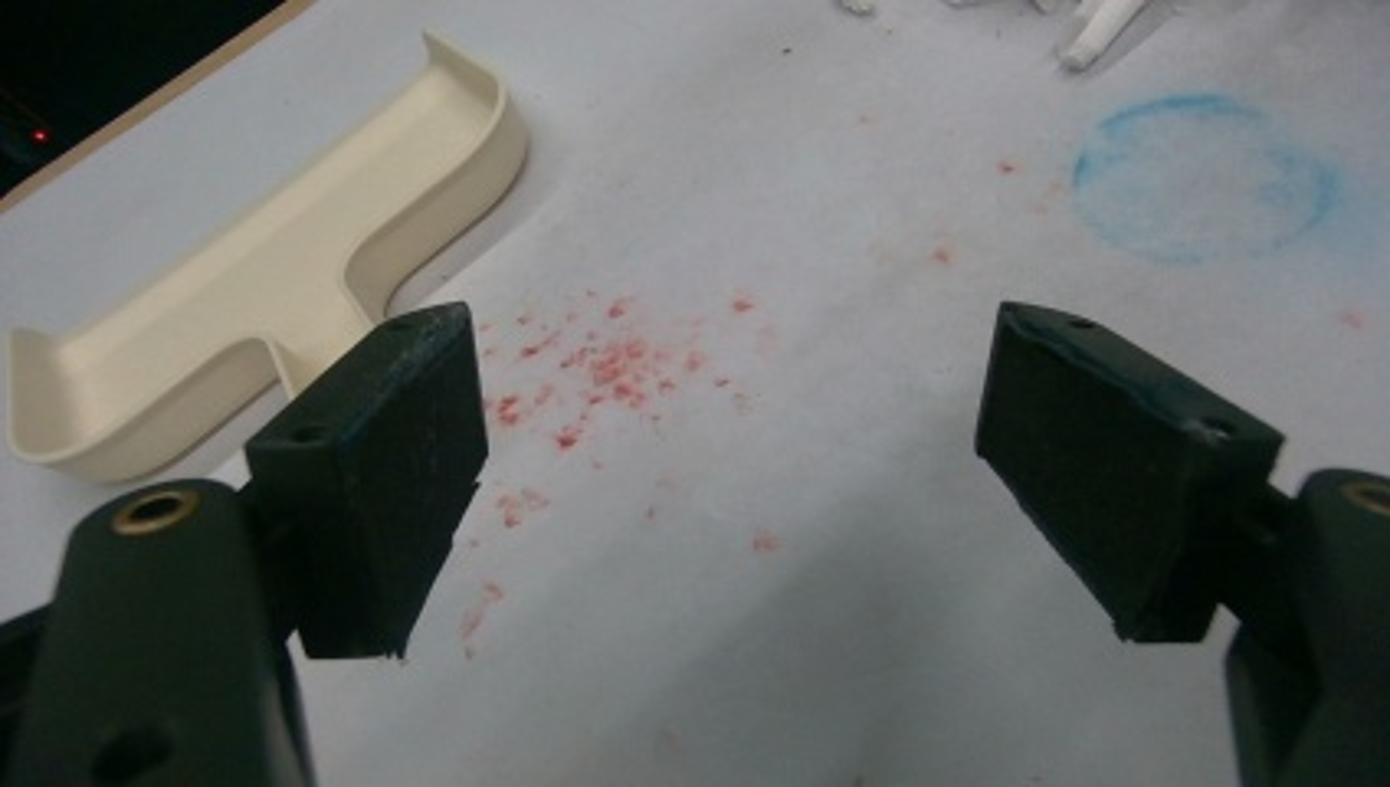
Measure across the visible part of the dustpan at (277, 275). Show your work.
Real span ≈ 16.4 cm
Edge pixels: (23, 457), (511, 108)
Apparent span = √((511 - 23)² + (457 - 108)²) = 600 px
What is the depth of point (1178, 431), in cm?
6.7
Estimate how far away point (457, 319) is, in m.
0.103
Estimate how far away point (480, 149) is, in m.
0.202
